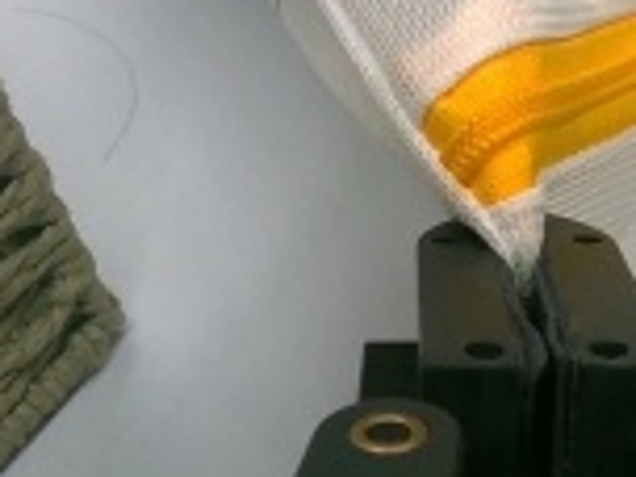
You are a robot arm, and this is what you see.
the orange zipper at pixel (612, 81) distance to camera = 13.9 centimetres
larger camera distance the surface at (169, 403) or the surface at (550, 332) = the surface at (169, 403)
distance between the orange zipper at pixel (612, 81) and the surface at (336, 282) = 6.3 centimetres
camera depth of the surface at (336, 282) = 17.3 centimetres
range to the surface at (127, 27) = 22.7 centimetres
depth at the surface at (525, 81) = 11.9 centimetres
the surface at (115, 320) distance from viewpoint = 16.5 centimetres
the surface at (257, 194) z distance from camera = 18.9 centimetres
